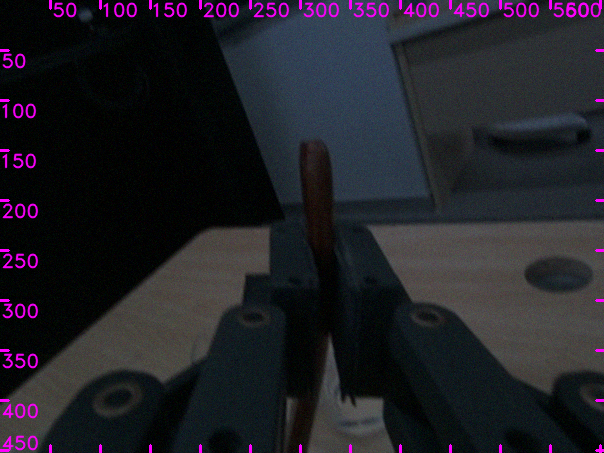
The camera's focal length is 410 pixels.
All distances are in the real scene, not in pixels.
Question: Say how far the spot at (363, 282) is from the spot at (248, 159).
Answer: About 1.67 m, straight-line.

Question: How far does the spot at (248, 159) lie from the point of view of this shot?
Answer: Maybe 1.70 m.

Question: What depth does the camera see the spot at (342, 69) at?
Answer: Estimated at 1.53 m.

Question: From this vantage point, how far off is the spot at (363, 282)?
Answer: I'd estimate 0.08 m.

